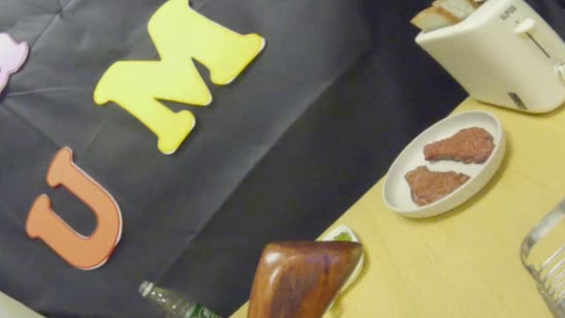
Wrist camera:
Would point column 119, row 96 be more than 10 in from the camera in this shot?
yes
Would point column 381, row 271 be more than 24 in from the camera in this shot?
no
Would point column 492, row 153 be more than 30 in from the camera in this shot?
no
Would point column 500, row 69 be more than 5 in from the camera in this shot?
yes
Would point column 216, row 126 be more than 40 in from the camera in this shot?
no
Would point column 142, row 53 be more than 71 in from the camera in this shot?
no
